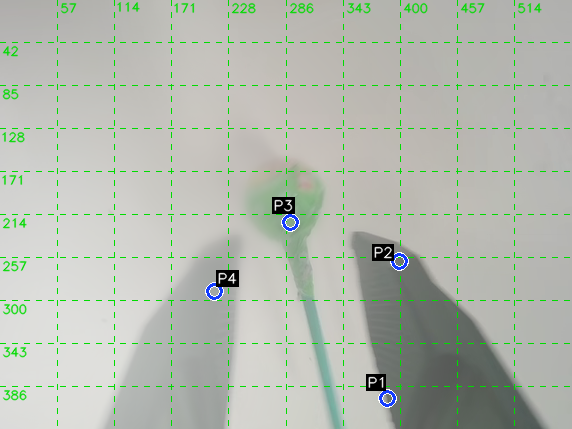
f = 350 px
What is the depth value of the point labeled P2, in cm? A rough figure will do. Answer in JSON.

{"result_cm": 8}

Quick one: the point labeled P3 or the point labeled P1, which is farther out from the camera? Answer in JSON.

{"result": "point labeled P3"}

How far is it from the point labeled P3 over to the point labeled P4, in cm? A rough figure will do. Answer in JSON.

{"result_cm": 3}

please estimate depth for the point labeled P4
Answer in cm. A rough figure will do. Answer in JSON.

{"result_cm": 7}

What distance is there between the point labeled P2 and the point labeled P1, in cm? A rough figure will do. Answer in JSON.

{"result_cm": 3}

